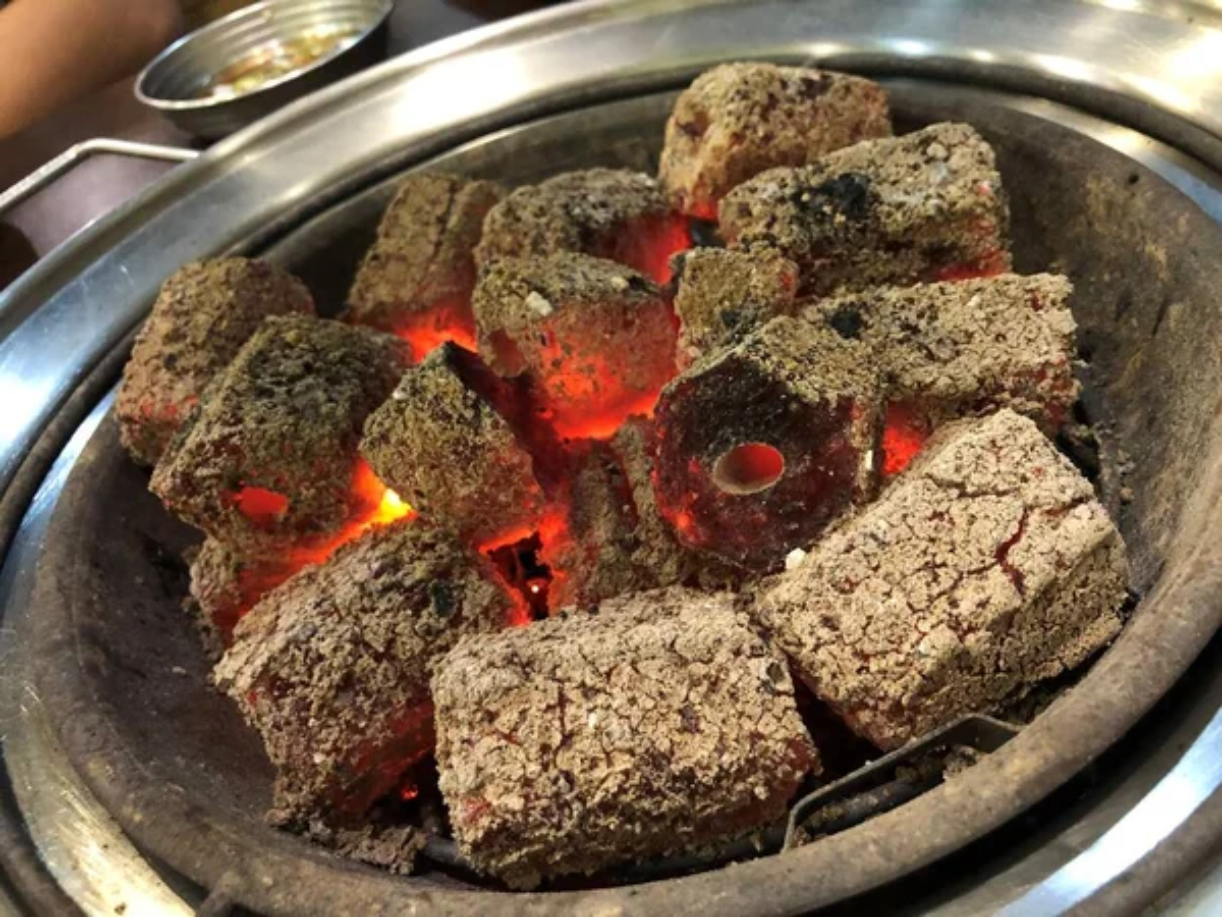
The ash-covered charcoal at pixel (614, 736) appears at a camera distance of 35.3 cm.
Between the spot at pixel (233, 428) and the spot at pixel (628, 249), the lens is nearest to the spot at pixel (233, 428).
The distance separating the spot at pixel (693, 555) and the ash-covered charcoal at pixel (614, 736) is roughly 6.6 cm.
The photo places the spot at pixel (693, 555) at a depth of 40.7 cm.
The distance separating the spot at pixel (223, 461) and the spot at pixel (233, 428) is roughly 0.8 cm.
Relative to the camera, the spot at pixel (223, 461) sits at a depth of 41.7 cm.
